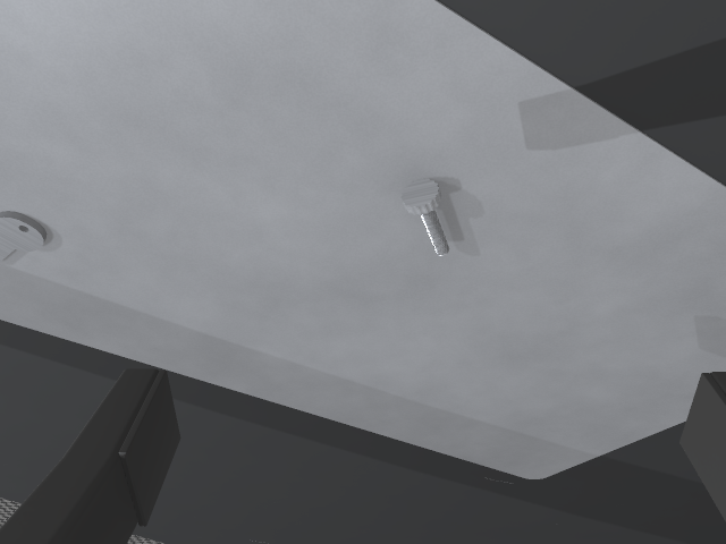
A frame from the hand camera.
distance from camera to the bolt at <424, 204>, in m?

It's roughly 0.220 metres from the lens.

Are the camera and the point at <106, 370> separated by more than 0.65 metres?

No

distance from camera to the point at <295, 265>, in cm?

Close to 27.3 centimetres.

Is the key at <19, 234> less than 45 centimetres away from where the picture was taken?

Yes

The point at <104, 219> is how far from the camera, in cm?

I'd say 25.5 centimetres.

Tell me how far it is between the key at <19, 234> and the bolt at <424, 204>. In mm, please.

Close to 170 millimetres.

